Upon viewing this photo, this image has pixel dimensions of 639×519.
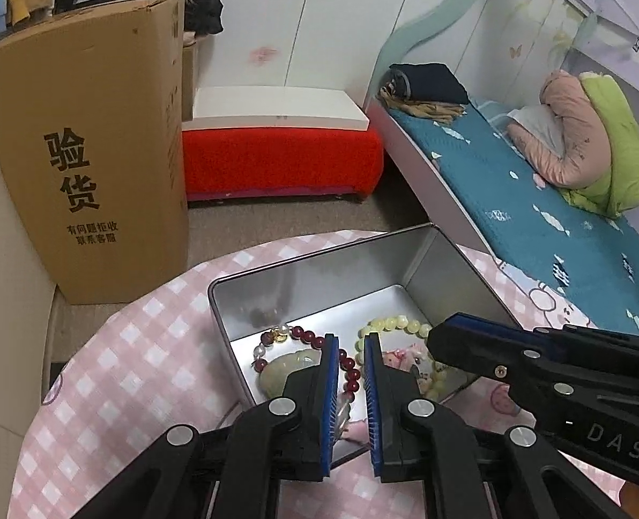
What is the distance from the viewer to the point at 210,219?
1237 mm

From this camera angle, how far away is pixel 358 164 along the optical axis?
1258 mm

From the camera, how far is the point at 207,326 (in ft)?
0.668

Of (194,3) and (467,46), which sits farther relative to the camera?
(467,46)

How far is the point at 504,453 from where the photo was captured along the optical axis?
60mm

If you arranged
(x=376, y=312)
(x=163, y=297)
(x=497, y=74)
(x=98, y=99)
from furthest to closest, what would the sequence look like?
(x=497, y=74) → (x=98, y=99) → (x=376, y=312) → (x=163, y=297)

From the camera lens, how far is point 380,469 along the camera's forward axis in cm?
6.5

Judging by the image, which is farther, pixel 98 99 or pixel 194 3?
pixel 194 3

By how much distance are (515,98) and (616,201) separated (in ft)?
2.900

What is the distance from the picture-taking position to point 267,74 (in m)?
1.220

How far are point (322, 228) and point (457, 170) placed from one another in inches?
22.22

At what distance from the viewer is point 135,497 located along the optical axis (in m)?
0.050

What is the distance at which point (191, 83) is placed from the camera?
877mm

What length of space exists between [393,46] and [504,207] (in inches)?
33.77

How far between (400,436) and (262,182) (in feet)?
3.960

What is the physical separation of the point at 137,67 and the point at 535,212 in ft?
3.871

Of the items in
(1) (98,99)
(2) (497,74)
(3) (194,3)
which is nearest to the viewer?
(1) (98,99)

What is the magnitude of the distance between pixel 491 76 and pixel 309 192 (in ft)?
3.800

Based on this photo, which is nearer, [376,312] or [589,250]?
[376,312]

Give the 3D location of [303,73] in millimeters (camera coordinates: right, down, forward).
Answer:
(-86, -787, 1255)

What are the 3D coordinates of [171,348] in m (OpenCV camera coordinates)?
(-0.094, 0.055, 0.188)

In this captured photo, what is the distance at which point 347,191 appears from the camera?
136.8cm

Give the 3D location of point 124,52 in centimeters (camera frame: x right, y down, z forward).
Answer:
(-35.8, -36.1, 42.8)
